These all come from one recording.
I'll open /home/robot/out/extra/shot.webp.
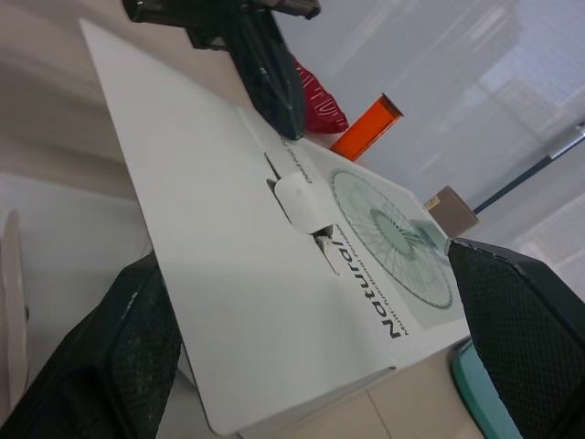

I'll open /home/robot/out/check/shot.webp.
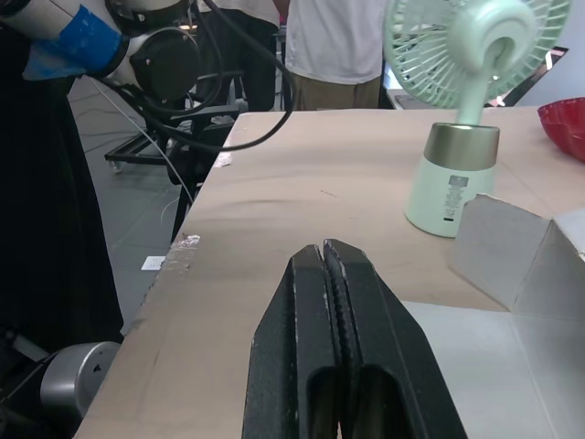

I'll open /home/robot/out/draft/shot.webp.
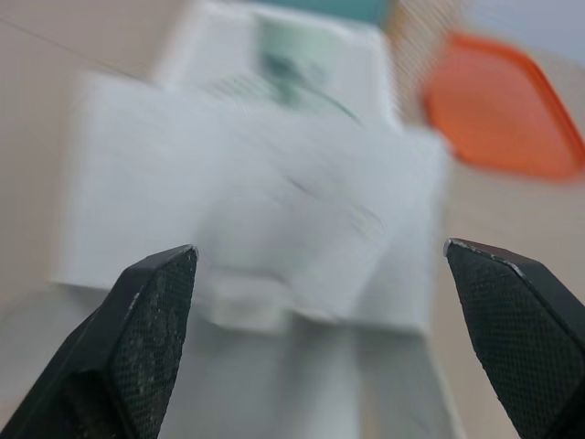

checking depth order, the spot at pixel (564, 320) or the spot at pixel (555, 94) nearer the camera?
the spot at pixel (564, 320)

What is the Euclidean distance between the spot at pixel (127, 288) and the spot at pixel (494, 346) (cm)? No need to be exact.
around 8 cm

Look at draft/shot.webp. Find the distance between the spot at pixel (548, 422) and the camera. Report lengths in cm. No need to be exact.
around 6 cm

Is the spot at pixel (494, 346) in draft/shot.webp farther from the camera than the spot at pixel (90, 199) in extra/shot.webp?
no

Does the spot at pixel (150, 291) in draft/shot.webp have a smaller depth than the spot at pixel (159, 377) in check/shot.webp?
yes

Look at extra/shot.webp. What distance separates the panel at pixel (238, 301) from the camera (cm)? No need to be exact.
around 8 cm

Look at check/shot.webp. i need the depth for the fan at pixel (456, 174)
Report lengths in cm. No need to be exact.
around 32 cm

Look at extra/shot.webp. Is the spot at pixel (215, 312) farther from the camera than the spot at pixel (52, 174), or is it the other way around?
the spot at pixel (52, 174)

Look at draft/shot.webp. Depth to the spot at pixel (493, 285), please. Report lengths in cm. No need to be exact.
around 8 cm

